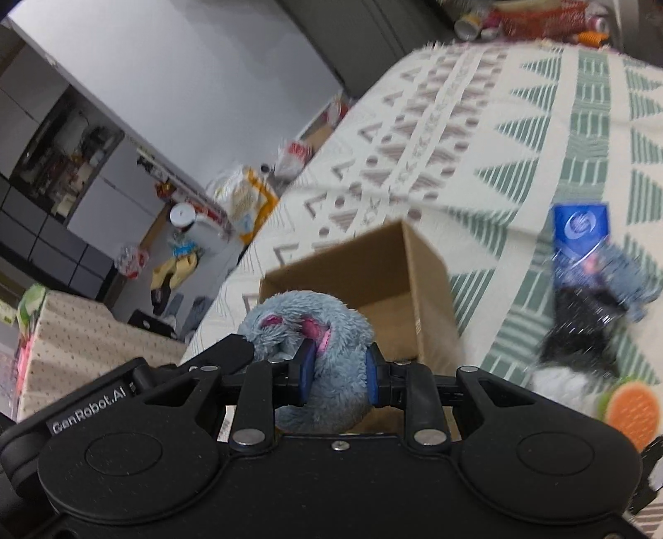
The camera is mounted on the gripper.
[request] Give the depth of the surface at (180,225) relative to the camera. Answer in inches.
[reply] 49.8 inches
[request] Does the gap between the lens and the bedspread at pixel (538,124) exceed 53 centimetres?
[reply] No
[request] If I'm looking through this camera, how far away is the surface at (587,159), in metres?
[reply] 0.237 metres
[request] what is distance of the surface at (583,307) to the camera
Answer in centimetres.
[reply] 16.8 centimetres
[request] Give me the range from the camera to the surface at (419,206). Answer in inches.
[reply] 12.9 inches
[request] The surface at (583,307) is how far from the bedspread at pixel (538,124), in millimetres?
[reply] 253 millimetres
